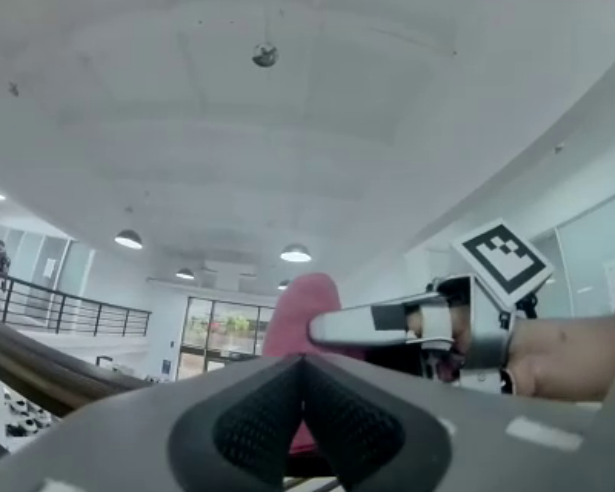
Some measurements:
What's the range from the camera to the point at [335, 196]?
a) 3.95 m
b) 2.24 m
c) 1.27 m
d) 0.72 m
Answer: a) 3.95 m
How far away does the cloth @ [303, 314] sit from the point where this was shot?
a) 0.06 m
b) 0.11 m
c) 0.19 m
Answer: c) 0.19 m
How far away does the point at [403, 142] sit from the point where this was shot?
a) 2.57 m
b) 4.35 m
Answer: a) 2.57 m
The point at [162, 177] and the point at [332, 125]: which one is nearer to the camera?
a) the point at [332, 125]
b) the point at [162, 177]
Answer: a) the point at [332, 125]
